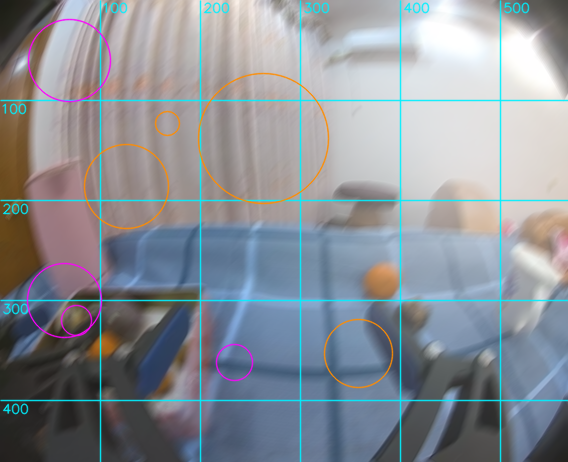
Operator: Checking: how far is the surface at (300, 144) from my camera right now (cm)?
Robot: roughly 189.1 cm
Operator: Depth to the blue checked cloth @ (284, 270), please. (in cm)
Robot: roughly 30.1 cm
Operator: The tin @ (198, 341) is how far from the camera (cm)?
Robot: roughly 16.2 cm
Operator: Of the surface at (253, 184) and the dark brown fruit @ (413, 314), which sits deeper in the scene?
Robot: the surface at (253, 184)
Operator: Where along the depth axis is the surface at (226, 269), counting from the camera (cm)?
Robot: roughly 31.2 cm
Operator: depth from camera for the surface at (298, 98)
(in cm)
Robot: roughly 169.6 cm
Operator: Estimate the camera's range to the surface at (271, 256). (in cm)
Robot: roughly 30.9 cm
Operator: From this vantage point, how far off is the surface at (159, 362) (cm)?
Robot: roughly 6.8 cm
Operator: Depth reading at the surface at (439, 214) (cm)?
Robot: roughly 132.5 cm
